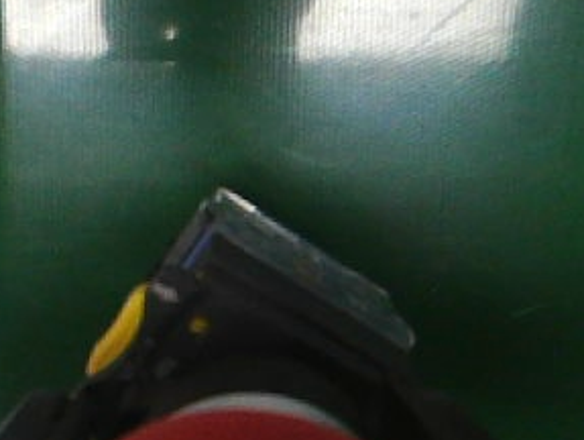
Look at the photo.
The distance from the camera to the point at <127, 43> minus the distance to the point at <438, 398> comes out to 0.06m.
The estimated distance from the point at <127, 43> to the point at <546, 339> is 0.09m.
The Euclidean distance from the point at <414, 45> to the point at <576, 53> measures 0.03m.
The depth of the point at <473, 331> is 0.19m.
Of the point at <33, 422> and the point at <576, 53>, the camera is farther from the point at <576, 53>.
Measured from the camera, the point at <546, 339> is 0.19m away.
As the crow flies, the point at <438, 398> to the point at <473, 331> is 0.08m.
